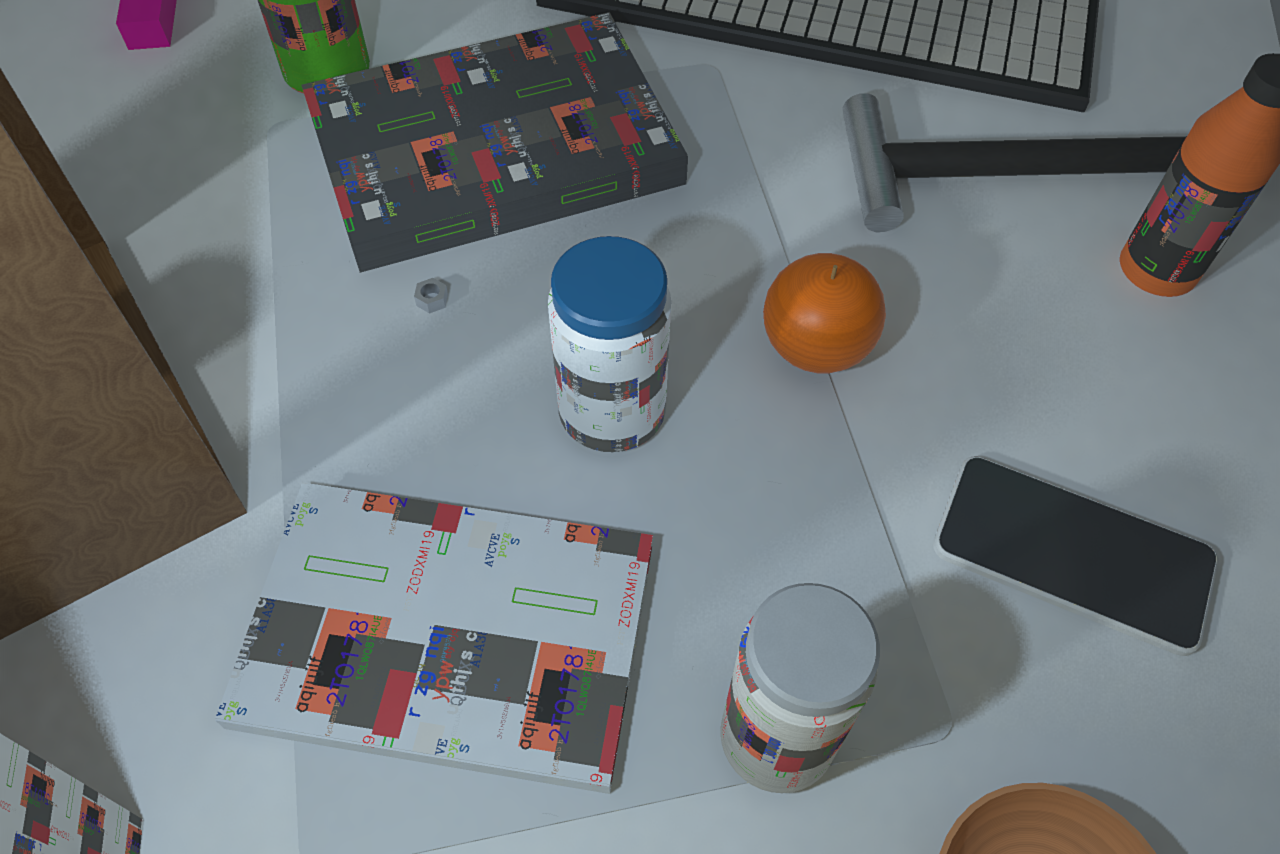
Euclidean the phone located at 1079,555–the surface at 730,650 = 8.2 in.
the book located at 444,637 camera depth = 23.3 in.
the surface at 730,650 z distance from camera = 23.8 in.
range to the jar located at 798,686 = 17.8 in.
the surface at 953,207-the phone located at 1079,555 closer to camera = The phone located at 1079,555.
